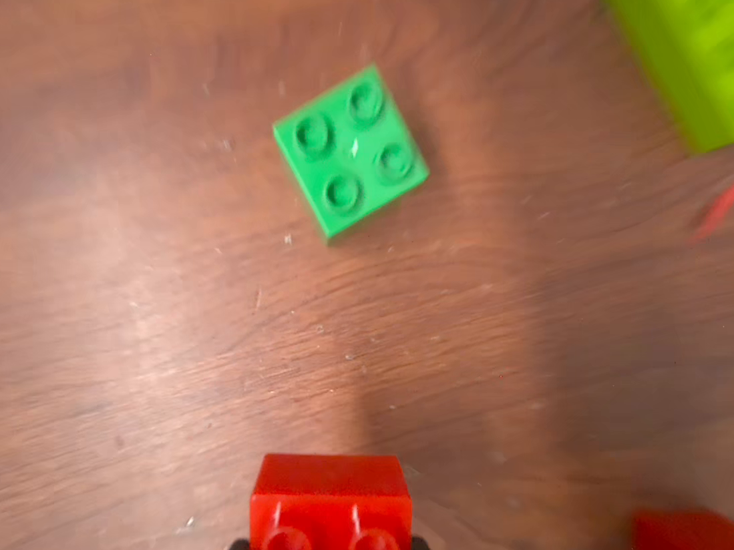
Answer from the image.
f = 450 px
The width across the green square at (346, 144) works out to 3 cm.
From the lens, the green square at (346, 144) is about 13 cm away.
